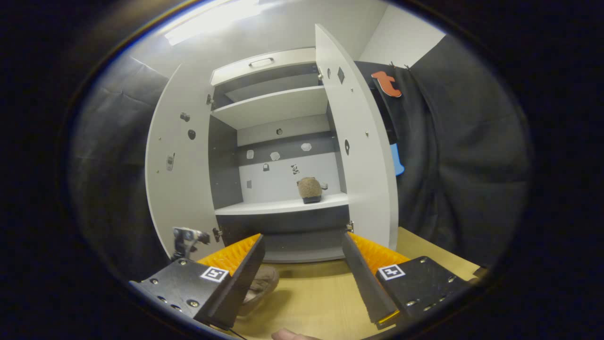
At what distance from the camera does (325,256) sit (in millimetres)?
394

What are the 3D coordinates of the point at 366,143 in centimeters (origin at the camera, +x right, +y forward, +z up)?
(10.3, 22.5, 5.6)

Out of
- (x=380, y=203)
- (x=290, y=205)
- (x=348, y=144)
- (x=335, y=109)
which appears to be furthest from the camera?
(x=290, y=205)

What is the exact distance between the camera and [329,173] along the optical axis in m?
0.706

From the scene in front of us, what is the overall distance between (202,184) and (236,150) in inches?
13.63

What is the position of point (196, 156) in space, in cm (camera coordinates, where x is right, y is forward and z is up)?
(-35.3, 40.8, 6.4)

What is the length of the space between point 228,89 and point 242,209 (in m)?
0.620

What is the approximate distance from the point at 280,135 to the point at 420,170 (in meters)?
0.863

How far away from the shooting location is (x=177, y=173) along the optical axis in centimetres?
31.2

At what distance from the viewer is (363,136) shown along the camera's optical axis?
232 mm

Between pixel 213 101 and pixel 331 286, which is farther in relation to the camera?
pixel 213 101

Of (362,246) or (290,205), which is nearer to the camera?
(362,246)

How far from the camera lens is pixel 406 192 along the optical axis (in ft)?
2.445

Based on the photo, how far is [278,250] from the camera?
0.474 metres

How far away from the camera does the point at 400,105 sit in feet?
2.406

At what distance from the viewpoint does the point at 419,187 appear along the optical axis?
73.4 centimetres

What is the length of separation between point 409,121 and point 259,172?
3.173 feet

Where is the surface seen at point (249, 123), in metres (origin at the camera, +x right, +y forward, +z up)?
(-0.274, 0.705, 0.290)

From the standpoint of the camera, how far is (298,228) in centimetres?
66.5

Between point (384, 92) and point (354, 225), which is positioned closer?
point (354, 225)

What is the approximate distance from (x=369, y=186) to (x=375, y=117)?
128 millimetres

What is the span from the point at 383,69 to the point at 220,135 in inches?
47.05

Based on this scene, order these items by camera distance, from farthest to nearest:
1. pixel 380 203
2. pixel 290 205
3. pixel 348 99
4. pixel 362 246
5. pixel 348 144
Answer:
pixel 290 205 > pixel 348 144 > pixel 348 99 > pixel 380 203 > pixel 362 246
